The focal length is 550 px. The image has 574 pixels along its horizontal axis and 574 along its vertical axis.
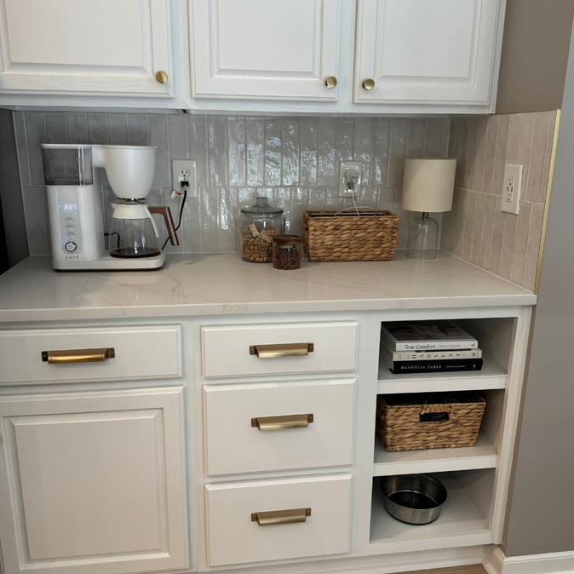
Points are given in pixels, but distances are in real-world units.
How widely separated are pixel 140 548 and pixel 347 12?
5.04 feet

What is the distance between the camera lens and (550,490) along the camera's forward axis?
158cm

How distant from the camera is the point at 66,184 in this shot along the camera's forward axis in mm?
1538

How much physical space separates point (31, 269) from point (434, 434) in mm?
1299

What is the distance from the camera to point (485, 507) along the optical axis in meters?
1.69

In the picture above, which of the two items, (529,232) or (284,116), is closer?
(529,232)

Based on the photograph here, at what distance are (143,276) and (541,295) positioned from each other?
109 cm

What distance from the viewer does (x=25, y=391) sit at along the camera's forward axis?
1.33 meters

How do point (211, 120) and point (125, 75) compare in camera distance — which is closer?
point (125, 75)

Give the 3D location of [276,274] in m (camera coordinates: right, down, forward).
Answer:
(-0.03, -0.04, 1.60)

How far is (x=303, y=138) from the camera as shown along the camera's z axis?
6.04ft

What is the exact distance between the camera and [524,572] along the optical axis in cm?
163

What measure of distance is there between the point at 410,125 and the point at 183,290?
1007 millimetres

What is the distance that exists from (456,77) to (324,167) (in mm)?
521

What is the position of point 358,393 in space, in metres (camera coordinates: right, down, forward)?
(0.19, 0.29, 1.46)

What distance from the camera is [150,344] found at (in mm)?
1331

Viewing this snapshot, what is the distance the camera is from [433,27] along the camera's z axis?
4.87 ft

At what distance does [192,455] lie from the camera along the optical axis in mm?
1438

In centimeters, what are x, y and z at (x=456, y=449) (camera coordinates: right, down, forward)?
(50, 48, 162)

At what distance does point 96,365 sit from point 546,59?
134 centimetres
